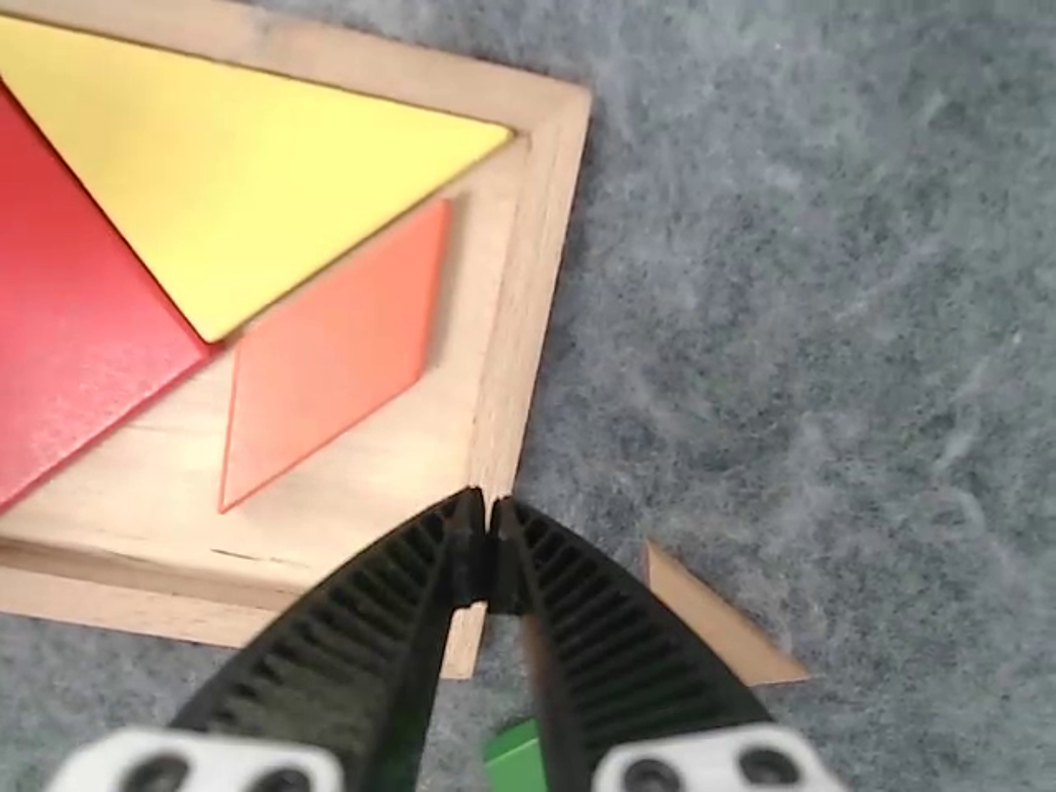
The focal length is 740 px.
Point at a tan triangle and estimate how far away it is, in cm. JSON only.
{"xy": [726, 626], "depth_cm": 16.5}
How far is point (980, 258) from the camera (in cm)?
15.8
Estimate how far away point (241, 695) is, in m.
0.085
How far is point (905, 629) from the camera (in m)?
0.174
